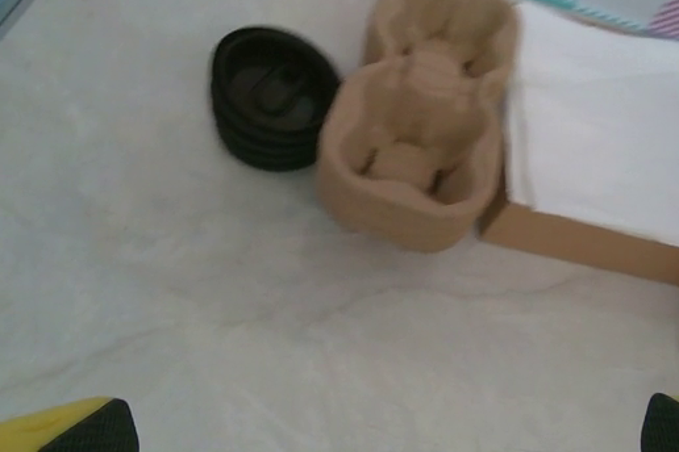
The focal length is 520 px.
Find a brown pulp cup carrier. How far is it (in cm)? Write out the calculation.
Pixel: (411, 142)
Opposite edges: (345, 82), (502, 136)
Size in the image = sqrt((502 - 345)^2 + (136 - 82)^2) = 166 px
Actual size: about 10.3 cm
Distance = focal length * actual size / size in the image = 520 * 10.3 / 166 = 32.3 cm
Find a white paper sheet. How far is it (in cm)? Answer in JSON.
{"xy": [627, 128], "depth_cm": 38.7}
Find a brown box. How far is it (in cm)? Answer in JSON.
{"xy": [513, 226], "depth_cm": 36.2}
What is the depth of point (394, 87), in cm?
33.4
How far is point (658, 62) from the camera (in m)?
0.432
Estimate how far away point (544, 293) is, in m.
0.376
